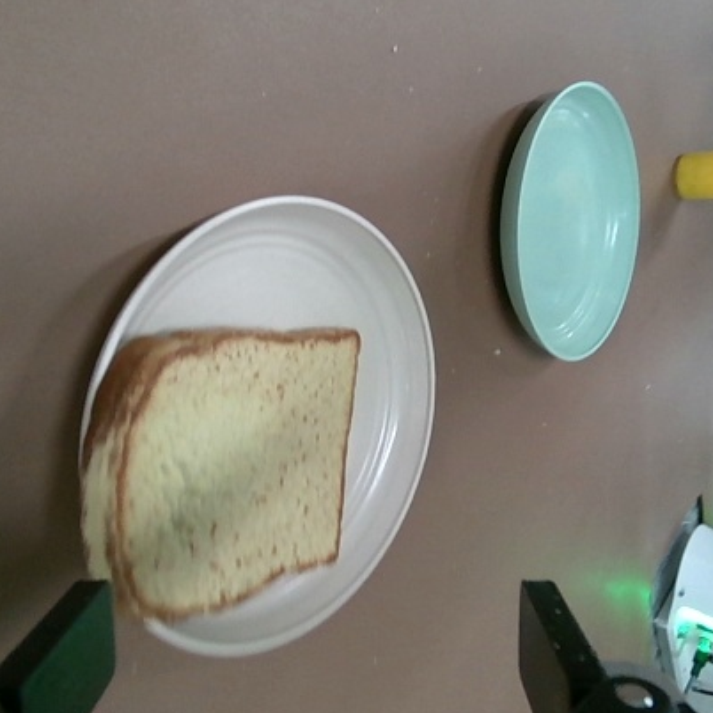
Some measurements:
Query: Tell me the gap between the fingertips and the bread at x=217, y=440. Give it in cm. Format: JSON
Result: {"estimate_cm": 11.4}
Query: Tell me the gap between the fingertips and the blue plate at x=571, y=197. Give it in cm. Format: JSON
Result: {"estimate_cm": 43.7}
